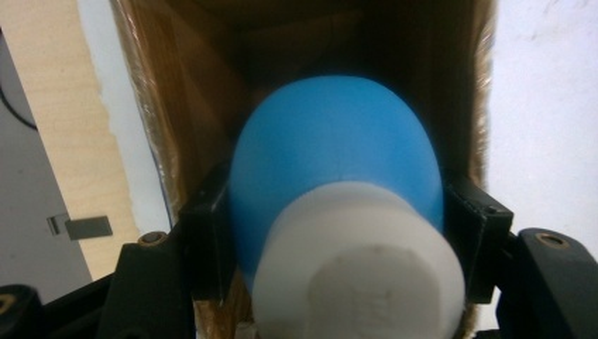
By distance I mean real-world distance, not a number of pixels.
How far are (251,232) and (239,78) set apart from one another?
14.6cm

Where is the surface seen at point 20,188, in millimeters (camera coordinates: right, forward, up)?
(-916, 998, -62)

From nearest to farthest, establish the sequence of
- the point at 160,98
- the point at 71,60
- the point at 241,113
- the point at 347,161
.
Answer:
the point at 347,161 → the point at 160,98 → the point at 241,113 → the point at 71,60

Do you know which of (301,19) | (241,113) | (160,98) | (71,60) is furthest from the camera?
(71,60)

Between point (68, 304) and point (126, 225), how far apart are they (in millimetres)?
269

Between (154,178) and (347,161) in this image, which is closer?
(347,161)

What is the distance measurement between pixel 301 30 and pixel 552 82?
0.200 meters

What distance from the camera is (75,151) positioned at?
28.6 centimetres

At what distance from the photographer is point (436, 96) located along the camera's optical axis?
0.306 feet

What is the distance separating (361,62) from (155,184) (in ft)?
0.691

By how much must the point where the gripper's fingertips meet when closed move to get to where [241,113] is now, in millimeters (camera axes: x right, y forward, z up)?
(-47, 85, 44)

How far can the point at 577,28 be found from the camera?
227mm

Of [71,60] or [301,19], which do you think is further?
[71,60]

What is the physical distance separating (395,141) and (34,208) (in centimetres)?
131.3

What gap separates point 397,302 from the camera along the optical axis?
0.178ft

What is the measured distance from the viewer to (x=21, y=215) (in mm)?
1022

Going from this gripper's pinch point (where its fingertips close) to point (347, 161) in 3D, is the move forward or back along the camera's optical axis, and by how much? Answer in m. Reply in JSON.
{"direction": "back", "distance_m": 0.042}

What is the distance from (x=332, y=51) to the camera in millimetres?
236

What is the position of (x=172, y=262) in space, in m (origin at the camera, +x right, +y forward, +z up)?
(-0.027, 0.064, -0.019)

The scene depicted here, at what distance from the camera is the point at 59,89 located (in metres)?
0.271

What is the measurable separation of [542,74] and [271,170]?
0.263 meters

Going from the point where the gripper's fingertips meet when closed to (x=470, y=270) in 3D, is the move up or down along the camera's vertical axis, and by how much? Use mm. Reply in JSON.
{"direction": "down", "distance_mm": 18}

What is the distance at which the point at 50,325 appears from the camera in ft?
0.202

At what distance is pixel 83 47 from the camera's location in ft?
0.850

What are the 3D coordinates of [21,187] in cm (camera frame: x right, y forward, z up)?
(-91.0, 99.7, -5.7)

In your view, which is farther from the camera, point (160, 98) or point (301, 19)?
point (301, 19)

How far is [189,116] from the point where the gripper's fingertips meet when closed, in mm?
57
